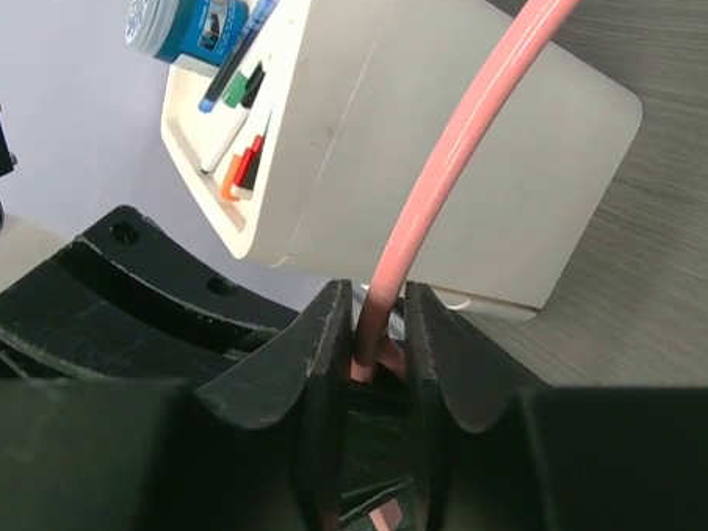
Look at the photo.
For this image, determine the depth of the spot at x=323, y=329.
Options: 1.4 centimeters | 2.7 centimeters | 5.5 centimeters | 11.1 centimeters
11.1 centimeters
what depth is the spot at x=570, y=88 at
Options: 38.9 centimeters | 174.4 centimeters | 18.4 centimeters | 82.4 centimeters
38.9 centimeters
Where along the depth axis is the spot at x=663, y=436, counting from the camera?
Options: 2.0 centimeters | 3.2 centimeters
3.2 centimeters
